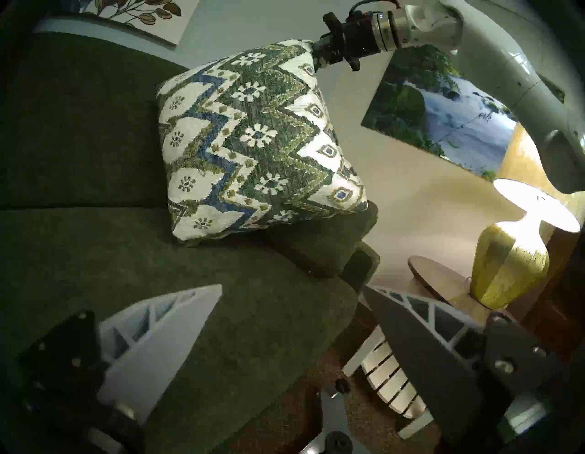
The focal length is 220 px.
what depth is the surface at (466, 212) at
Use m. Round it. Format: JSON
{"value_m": 1.2}

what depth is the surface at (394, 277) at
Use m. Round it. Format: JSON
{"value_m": 1.5}

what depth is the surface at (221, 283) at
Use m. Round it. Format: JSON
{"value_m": 0.4}

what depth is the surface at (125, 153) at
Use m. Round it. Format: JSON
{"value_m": 0.5}

